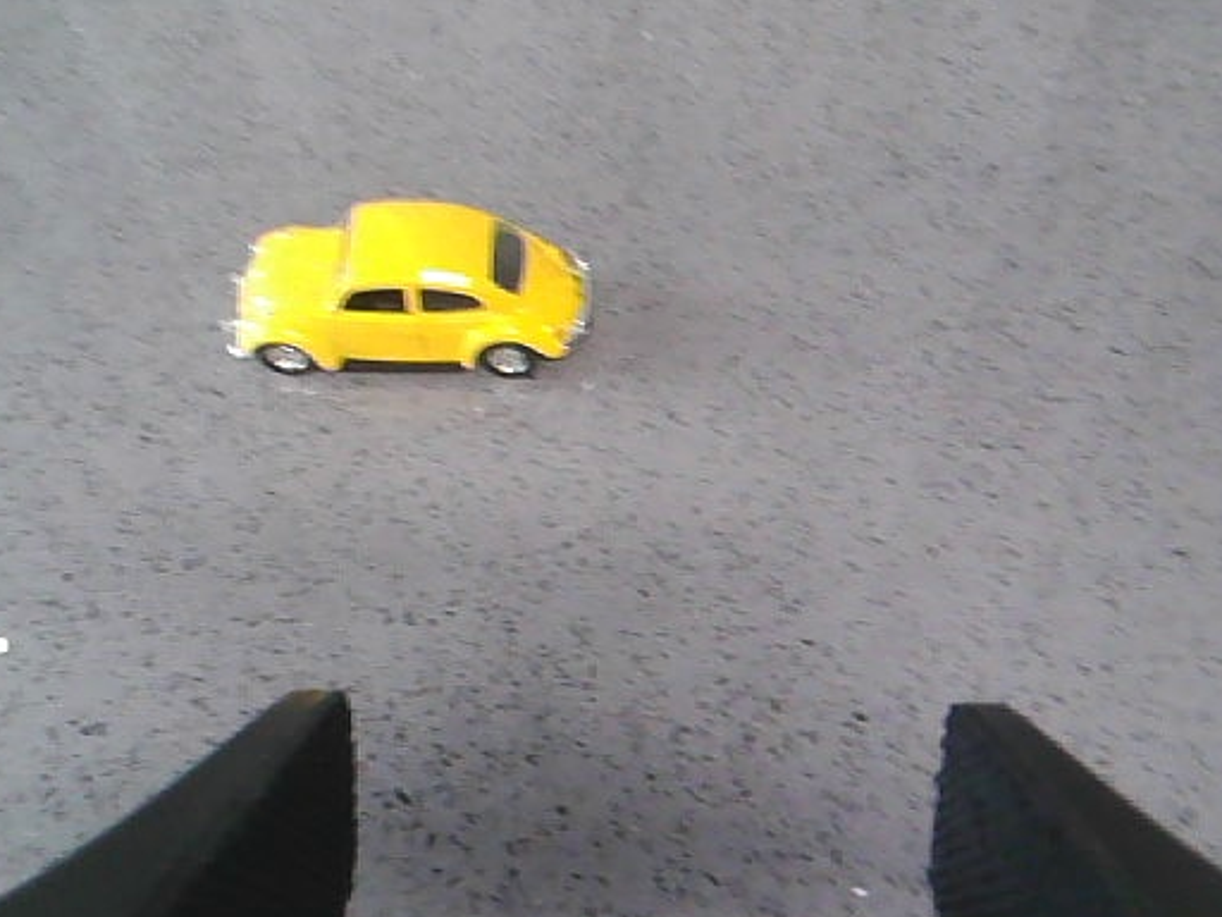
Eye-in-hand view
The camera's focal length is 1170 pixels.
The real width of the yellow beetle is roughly 0.047 m.
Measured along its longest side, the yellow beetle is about 0.106 m.
